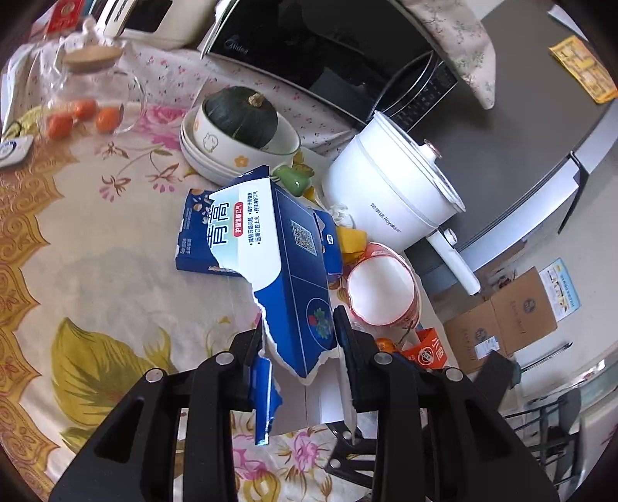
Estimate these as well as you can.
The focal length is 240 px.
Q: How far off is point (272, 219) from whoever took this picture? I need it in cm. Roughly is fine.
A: About 10 centimetres.
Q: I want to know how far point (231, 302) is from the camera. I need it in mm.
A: Roughly 223 millimetres.
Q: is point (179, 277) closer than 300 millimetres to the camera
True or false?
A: True.
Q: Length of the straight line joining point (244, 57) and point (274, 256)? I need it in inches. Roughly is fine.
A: Somewhere around 14 inches.
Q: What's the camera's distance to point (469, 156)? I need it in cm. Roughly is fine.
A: About 48 centimetres from the camera.
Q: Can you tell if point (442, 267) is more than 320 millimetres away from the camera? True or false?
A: True.
